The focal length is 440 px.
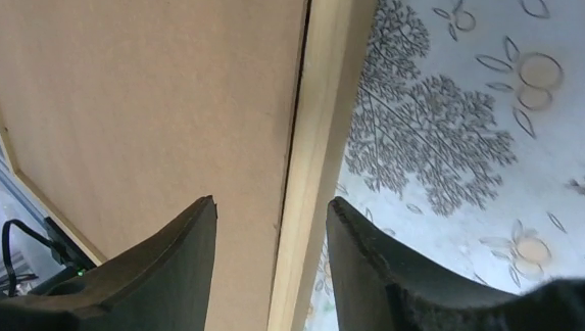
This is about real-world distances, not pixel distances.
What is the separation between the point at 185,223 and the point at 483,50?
9.7 cm

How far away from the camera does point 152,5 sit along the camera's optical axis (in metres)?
0.202

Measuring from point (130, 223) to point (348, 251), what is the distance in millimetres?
277

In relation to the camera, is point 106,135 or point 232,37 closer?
point 232,37

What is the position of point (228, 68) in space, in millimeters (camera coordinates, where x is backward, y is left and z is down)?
(-188, 28, -42)

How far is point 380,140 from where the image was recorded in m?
0.166

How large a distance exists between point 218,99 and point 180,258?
0.399 ft

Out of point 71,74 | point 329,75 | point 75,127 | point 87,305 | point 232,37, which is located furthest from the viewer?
point 75,127

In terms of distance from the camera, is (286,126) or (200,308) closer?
(200,308)

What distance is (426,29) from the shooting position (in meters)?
0.136

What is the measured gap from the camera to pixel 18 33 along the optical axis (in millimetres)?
319

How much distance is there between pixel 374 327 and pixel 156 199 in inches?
9.30

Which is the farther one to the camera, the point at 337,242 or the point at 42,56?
the point at 42,56

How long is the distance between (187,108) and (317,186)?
0.273 feet

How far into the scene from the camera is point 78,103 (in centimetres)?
30.2

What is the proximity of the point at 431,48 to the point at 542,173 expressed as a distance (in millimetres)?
50

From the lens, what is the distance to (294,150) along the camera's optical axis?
0.594 feet

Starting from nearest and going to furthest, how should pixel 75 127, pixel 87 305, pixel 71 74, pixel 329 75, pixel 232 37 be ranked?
pixel 87 305, pixel 329 75, pixel 232 37, pixel 71 74, pixel 75 127

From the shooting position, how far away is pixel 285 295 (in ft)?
0.754

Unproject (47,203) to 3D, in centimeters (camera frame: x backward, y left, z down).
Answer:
(-46.6, 26.6, 4.1)

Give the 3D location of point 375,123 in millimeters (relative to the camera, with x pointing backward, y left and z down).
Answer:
(-164, -30, -16)

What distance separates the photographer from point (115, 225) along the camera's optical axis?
1.184 feet

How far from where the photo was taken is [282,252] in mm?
216
